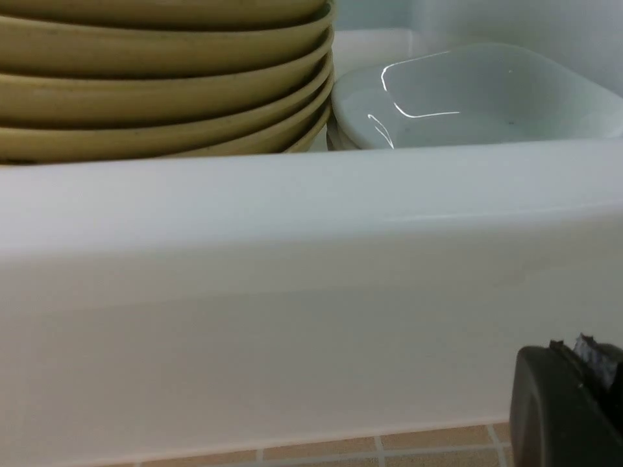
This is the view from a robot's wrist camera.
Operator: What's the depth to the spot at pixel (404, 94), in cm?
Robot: 30.9
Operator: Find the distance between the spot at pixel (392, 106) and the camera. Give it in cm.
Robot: 30.2
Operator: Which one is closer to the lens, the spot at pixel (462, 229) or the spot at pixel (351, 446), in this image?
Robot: spot at pixel (462, 229)
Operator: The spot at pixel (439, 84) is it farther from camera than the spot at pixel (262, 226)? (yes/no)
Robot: Yes.
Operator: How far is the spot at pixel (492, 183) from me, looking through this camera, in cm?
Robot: 12.9
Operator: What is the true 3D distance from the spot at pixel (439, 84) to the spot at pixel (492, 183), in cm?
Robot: 20.1
